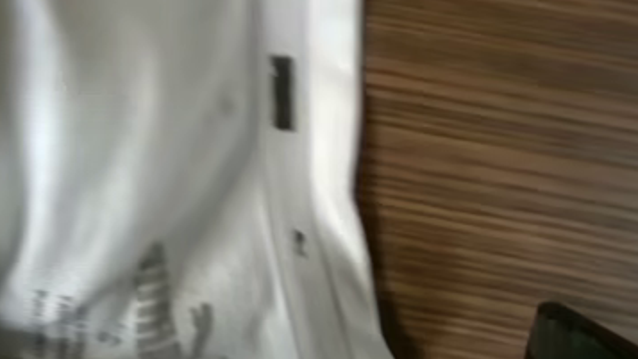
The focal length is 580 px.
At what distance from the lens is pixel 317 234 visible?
114mm

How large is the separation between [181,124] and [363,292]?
0.155 ft

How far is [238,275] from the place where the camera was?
11.0 cm

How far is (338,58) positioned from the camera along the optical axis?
112mm

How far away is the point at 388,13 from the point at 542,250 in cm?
5.5

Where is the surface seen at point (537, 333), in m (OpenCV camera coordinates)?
(0.035, 0.025, 0.101)

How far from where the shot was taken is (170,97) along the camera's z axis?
0.347 feet

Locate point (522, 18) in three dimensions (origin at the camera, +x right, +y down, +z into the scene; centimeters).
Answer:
(3.9, -3.1, 11.3)

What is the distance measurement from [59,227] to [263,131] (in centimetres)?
4.2

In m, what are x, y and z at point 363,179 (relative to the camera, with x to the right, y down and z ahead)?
(0.008, 0.000, 0.118)

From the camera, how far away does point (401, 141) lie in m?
0.12

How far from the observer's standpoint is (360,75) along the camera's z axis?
0.11 m

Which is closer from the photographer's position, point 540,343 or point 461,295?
point 540,343

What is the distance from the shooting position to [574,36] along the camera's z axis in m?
0.11

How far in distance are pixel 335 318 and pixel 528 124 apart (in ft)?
0.17

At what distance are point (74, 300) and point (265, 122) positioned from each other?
49 millimetres

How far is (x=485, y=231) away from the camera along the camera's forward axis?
119 mm

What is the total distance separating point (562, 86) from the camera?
115mm

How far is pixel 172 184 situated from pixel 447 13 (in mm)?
62
